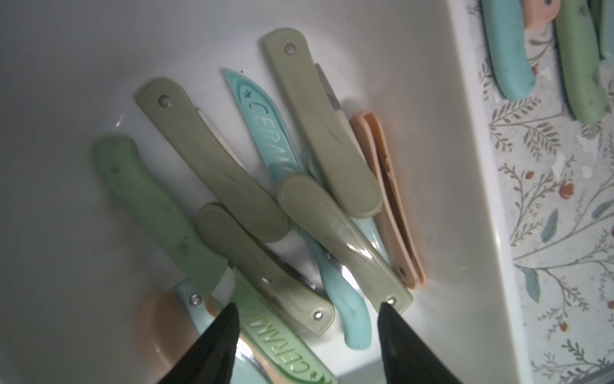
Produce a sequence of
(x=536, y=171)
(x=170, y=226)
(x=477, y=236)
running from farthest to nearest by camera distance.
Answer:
1. (x=536, y=171)
2. (x=170, y=226)
3. (x=477, y=236)

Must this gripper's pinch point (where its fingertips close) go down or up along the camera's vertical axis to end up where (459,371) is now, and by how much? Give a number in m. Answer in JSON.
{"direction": "down", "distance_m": 0.041}

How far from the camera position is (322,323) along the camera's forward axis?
129mm

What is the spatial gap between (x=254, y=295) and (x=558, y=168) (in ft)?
0.71

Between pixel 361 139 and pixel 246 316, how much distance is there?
10.6 centimetres

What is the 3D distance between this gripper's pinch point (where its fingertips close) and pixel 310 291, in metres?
0.03

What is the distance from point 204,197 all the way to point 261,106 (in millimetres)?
57

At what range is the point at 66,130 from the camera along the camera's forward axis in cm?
11.4

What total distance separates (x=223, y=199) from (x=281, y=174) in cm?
3.3

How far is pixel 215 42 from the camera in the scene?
0.346ft

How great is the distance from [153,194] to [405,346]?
124 millimetres

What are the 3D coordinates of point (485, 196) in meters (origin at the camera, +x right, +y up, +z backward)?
(0.062, -0.002, -0.074)

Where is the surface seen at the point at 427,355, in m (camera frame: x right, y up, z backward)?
(0.037, -0.047, -0.066)

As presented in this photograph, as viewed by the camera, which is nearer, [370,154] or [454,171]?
[454,171]

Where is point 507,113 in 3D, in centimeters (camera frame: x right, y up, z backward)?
(13.1, 4.8, -14.0)

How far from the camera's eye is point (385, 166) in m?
0.11

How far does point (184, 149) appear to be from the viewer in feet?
0.36

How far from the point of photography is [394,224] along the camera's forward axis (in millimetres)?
118

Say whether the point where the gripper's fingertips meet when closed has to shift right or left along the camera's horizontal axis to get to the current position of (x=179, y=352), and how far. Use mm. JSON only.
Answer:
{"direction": "left", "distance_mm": 61}

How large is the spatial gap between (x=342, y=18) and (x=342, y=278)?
0.409ft

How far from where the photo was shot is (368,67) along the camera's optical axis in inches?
4.27

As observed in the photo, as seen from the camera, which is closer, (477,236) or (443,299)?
(477,236)

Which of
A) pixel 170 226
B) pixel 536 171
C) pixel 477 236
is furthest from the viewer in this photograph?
pixel 536 171

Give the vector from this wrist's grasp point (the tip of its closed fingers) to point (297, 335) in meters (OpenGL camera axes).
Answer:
(-0.005, -0.025, -0.026)

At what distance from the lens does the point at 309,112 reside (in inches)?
4.22

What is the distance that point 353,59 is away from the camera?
113 mm
